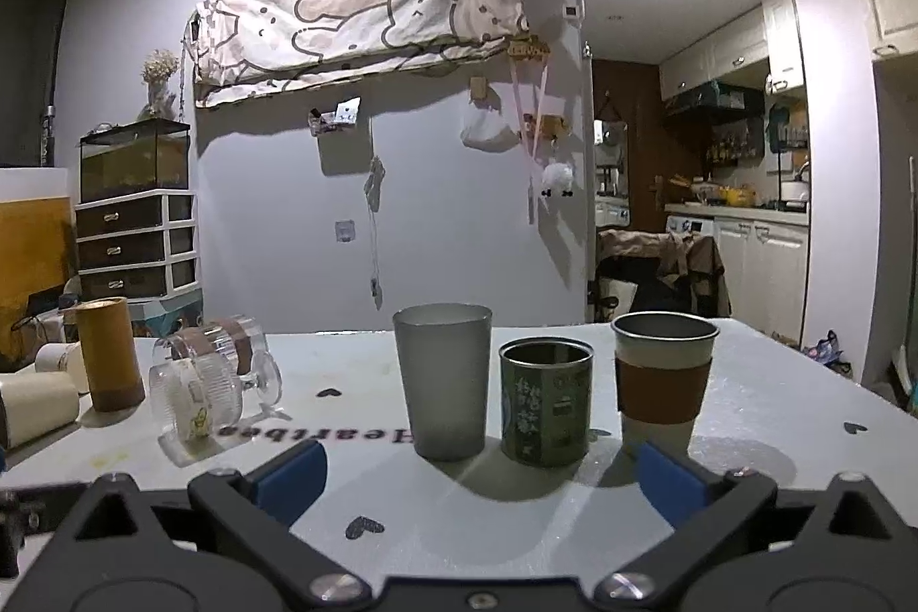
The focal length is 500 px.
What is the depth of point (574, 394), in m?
0.35
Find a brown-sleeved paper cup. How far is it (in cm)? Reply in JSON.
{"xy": [664, 379], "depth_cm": 33.3}
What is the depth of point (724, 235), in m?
2.43
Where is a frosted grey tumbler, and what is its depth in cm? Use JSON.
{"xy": [444, 382], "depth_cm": 36.2}
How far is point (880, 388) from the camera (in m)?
1.32
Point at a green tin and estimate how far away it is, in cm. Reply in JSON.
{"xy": [547, 402], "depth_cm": 35.1}
